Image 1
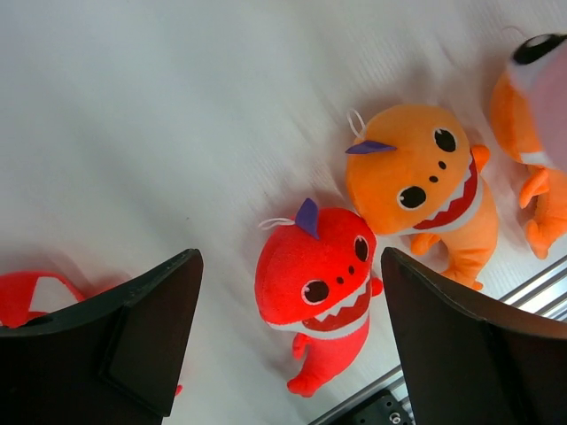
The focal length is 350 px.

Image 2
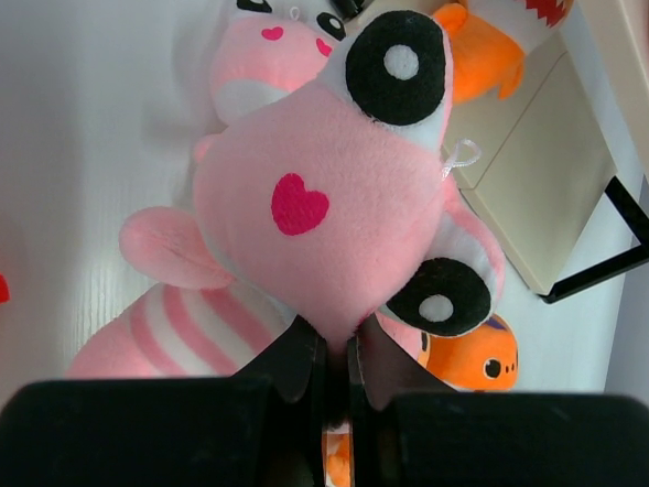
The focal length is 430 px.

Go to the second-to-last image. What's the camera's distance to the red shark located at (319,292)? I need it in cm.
29.3 cm.
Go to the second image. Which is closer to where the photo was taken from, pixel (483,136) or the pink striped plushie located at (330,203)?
The pink striped plushie located at (330,203).
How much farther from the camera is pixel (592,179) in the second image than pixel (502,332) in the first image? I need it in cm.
56.7 cm.
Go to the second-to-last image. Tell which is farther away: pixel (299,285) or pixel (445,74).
Pixel (445,74).
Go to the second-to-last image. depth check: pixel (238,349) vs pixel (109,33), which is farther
Pixel (238,349).
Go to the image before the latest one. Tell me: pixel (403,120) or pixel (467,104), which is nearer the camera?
Pixel (403,120).
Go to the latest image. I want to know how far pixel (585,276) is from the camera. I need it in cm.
61.1 cm.
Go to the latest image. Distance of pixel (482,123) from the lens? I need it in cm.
48.7 cm.
